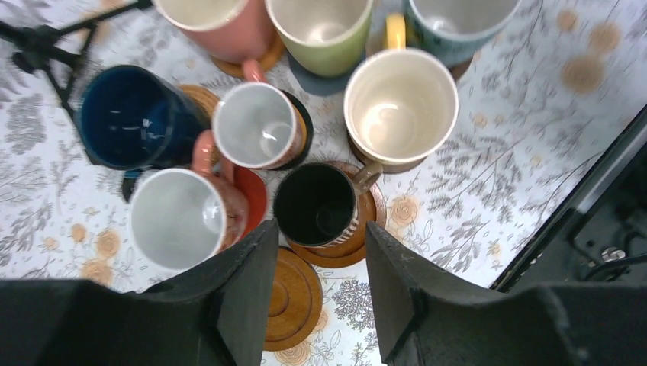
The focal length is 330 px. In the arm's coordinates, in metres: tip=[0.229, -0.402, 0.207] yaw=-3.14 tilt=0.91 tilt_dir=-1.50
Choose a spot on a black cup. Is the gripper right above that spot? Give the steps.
Black cup: at (317, 192)
Where the gripper would land: (338, 211)
Gap right in the picture ≈ -0.019 m
Gap up in the picture ≈ 0.020 m
Picture right, in the arm's axes = (cos(yaw), sin(yaw)) = (cos(-3.14), sin(-3.14)) = (-1.000, -0.002)
Picture up, in the arm's axes = (-sin(yaw), cos(yaw)) = (0.002, -1.000)
Move = gap right * picture right + gap up * picture up = -0.019 * (-1.000, -0.002) + 0.020 * (0.002, -1.000) = (0.019, -0.020) m
Target = tip + move = (0.229, -0.402) + (0.019, -0.020) = (0.248, -0.422) m
Length of the move = sqrt(0.019^2 + (-0.020)^2) = 0.028 m
Lined up (within 0.02 m)? 0.028 >= 0.02, so no
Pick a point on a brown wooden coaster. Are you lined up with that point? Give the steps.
Brown wooden coaster: at (297, 295)
Where the gripper would land: (338, 211)
Gap right in the picture ≈ -0.042 m
Gap up in the picture ≈ -0.087 m
Picture right, in the arm's axes = (cos(yaw), sin(yaw)) = (cos(-3.14), sin(-3.14)) = (-1.000, -0.002)
Picture up, in the arm's axes = (-sin(yaw), cos(yaw)) = (0.002, -1.000)
Move = gap right * picture right + gap up * picture up = -0.042 * (-1.000, -0.002) + (-0.087) * (0.002, -1.000) = (0.042, 0.087) m
Target = tip + move = (0.229, -0.402) + (0.042, 0.087) = (0.271, -0.315) m
Length of the move = sqrt(0.042^2 + 0.087^2) = 0.097 m
Lined up (within 0.02 m)? 0.097 >= 0.02, so no
